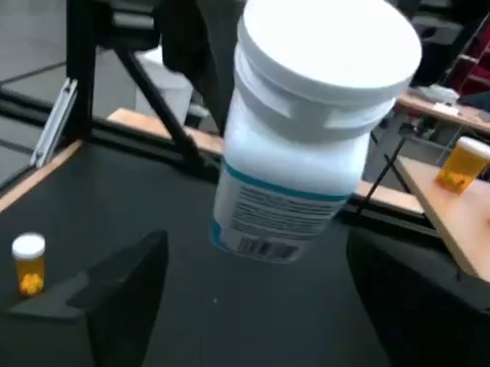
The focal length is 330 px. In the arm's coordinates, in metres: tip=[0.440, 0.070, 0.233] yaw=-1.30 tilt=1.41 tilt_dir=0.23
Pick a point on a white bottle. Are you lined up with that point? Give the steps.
White bottle: pixel (329, 51)
Spot straight below the gripper: (257, 240)
Error right in the image: about -0.003 m
Error up in the image: about -0.012 m (measured in the arm's xy plane; from this camera angle, the point appears above the landing spot)
Image right, in the arm's axes = (cos(yaw), sin(yaw)) = (cos(-1.30), sin(-1.30)) = (0.267, -0.964)
Image up, in the arm's axes = (-sin(yaw), cos(yaw)) = (0.964, 0.267)
Move = error right * image right + error up * image up = -0.003 * (0.267, -0.964) + (-0.012) * (0.964, 0.267) = (-0.012, 0.000) m
New position = tip + move = (0.440, 0.070) + (-0.012, 0.000) = (0.428, 0.070) m
Distance to move = sqrt((-0.012)^2 + 0.000^2) = 0.012 m
Lined up (within 0.02 m)? 0.012 < 0.02, so yes
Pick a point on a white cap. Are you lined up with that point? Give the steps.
White cap: pixel (30, 243)
Spot straight below the gripper: (257, 240)
Error right in the image: about -0.157 m
Error up in the image: about 0.152 m
Image right, in the arm's axes = (cos(yaw), sin(yaw)) = (cos(-1.30), sin(-1.30)) = (0.267, -0.964)
Image up, in the arm's axes = (-sin(yaw), cos(yaw)) = (0.964, 0.267)
Move = error right * image right + error up * image up = -0.157 * (0.267, -0.964) + 0.152 * (0.964, 0.267) = (0.105, 0.192) m
New position = tip + move = (0.440, 0.070) + (0.105, 0.192) = (0.545, 0.262) m
Distance to move = sqrt(0.105^2 + 0.192^2) = 0.219 m
Lined up (within 0.02 m)? 0.219 >= 0.02, so no
